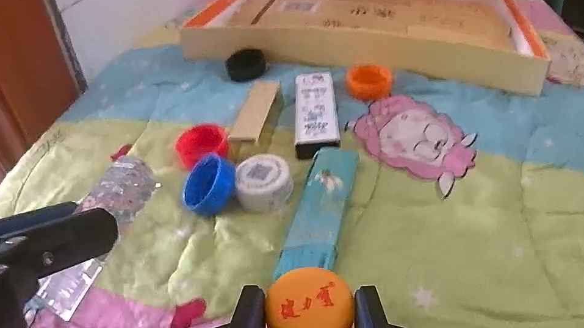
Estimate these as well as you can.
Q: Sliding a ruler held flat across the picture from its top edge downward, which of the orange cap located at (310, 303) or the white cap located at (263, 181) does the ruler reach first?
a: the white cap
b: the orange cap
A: a: the white cap
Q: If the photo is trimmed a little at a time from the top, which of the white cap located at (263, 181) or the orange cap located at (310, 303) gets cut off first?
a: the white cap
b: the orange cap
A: a: the white cap
